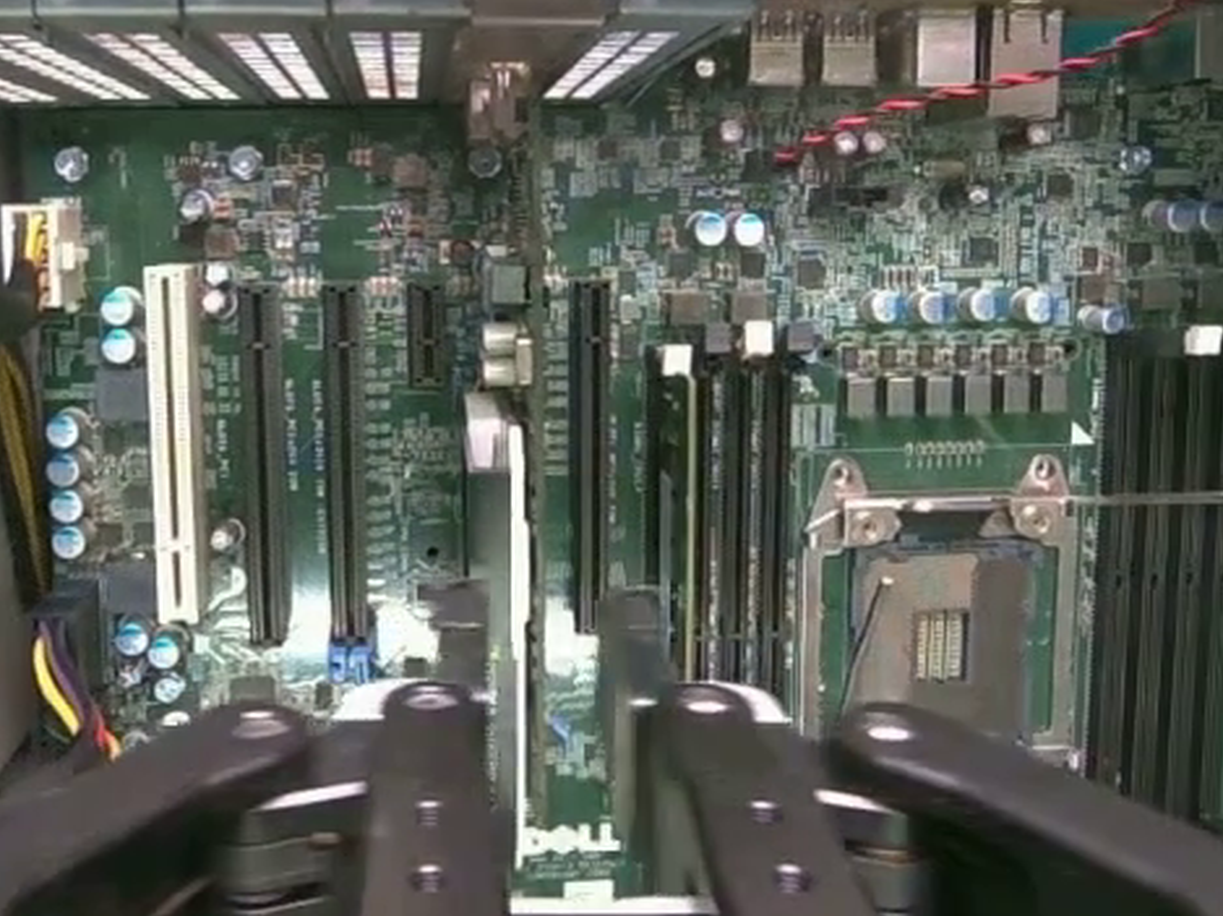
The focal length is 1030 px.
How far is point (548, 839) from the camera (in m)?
0.272
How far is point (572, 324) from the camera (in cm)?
25.8
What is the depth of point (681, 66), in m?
0.254
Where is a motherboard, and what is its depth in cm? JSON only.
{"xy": [807, 387], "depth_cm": 26.6}
